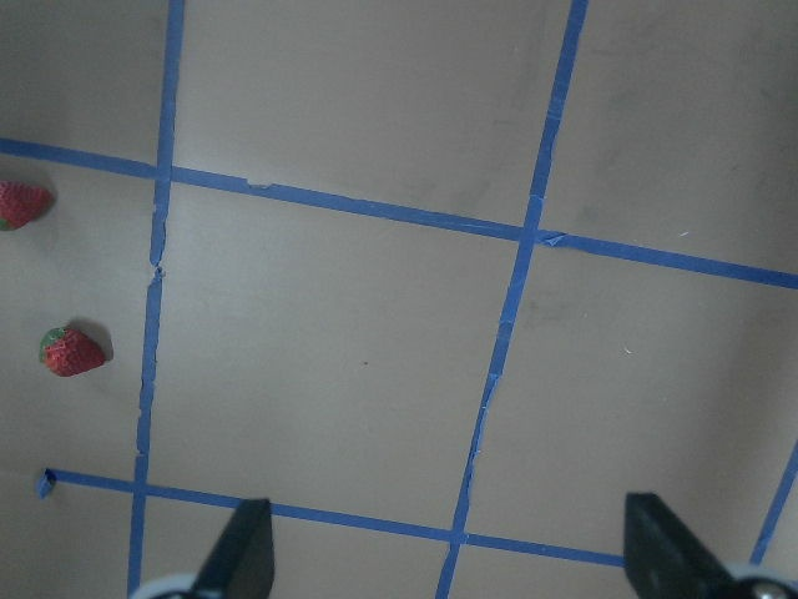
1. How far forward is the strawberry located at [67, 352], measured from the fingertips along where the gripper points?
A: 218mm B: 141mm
A: 218mm
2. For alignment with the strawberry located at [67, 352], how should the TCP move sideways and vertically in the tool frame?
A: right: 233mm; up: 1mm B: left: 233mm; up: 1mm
B: left: 233mm; up: 1mm
